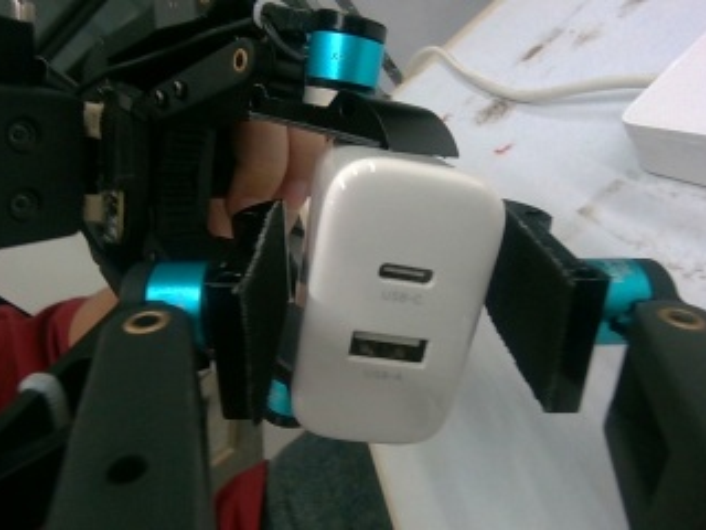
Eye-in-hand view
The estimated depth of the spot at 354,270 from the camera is 86 millimetres.
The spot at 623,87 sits 253 millimetres from the camera.
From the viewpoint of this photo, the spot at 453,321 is 90 millimetres away.
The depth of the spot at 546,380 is 85 millimetres.
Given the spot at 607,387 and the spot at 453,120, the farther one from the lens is the spot at 453,120.
